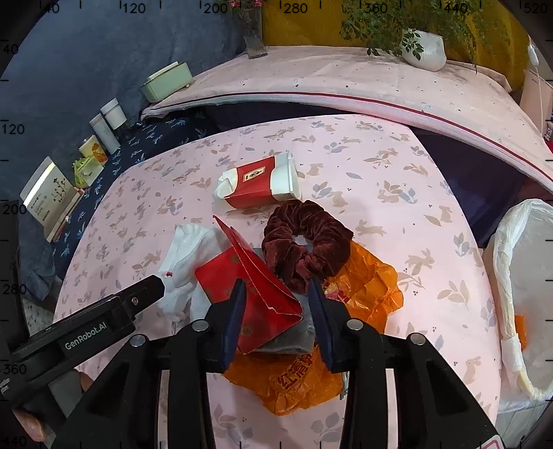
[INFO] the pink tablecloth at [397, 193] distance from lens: 20 cm
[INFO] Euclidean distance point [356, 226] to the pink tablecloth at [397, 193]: 7 cm
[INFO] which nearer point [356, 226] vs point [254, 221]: point [356, 226]
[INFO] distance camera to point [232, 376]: 12 cm
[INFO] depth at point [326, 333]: 8 cm
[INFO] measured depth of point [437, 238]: 16 cm
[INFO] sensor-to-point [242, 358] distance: 13 cm
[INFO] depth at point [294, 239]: 19 cm
